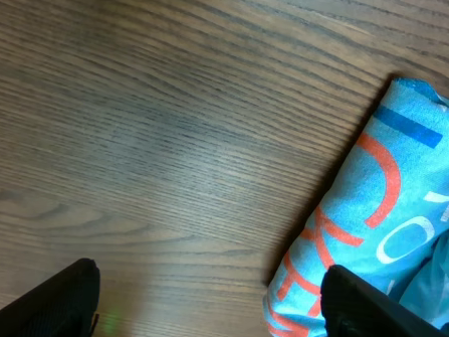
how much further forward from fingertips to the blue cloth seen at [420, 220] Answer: around 8.1 centimetres
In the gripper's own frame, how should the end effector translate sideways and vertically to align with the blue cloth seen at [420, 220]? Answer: right by 11.9 centimetres / down by 3.9 centimetres
